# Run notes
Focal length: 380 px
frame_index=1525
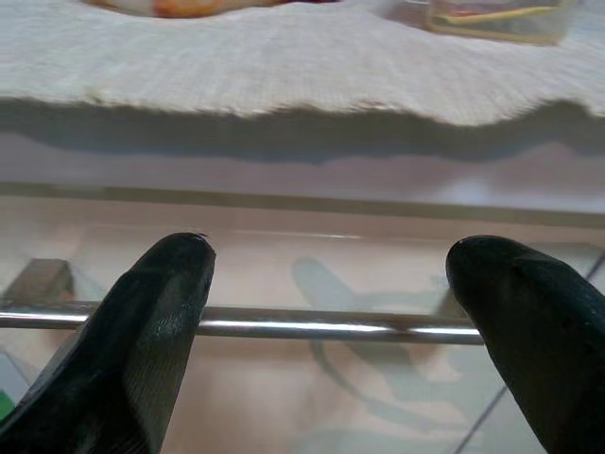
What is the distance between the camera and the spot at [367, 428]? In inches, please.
9.6 in.
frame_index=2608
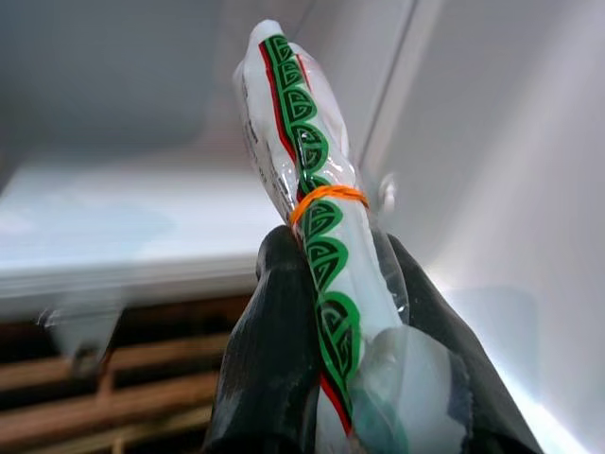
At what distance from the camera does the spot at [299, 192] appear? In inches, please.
3.2 in.
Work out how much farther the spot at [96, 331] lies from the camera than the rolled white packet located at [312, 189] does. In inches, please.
5.9 in.
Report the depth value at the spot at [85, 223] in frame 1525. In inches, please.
5.6 in.
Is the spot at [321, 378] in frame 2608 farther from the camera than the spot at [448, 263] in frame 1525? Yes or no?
No.
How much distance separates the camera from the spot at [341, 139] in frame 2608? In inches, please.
3.7 in.
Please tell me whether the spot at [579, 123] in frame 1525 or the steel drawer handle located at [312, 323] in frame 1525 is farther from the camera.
The steel drawer handle located at [312, 323] in frame 1525.
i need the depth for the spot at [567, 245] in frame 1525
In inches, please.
5.9 in.
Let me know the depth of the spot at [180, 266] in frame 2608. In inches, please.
9.6 in.
